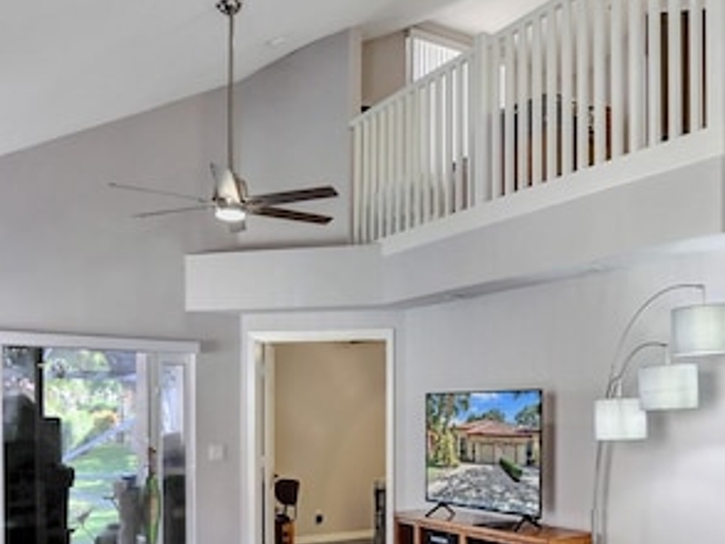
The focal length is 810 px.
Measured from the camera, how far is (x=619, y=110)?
4.09 metres

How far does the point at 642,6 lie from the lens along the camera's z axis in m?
4.07

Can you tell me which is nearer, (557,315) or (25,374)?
(557,315)

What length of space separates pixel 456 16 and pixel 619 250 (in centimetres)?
433

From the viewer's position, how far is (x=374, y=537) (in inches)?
359

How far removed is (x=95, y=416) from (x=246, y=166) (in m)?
2.44

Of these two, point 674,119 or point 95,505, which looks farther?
point 95,505

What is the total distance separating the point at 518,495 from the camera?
471 cm

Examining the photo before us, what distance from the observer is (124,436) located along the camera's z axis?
262 inches

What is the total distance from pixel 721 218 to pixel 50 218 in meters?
4.99

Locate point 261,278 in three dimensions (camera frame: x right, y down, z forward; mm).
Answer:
(-768, 79, 6634)

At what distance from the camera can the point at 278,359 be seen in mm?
9280

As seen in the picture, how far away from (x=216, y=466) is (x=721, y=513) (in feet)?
14.2

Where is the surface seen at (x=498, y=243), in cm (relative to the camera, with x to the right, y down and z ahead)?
(82, -16, 481)

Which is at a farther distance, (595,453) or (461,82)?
(461,82)

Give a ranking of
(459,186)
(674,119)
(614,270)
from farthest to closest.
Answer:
(459,186) > (614,270) > (674,119)

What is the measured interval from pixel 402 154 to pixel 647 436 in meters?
2.88

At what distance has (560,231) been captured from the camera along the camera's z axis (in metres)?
4.35

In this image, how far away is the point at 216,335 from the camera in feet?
23.1

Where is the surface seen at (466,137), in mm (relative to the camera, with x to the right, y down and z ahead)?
(696, -852, 5409)

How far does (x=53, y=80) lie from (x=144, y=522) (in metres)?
3.58

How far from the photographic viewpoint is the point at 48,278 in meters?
6.54

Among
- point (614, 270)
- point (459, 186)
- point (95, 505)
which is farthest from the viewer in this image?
point (95, 505)
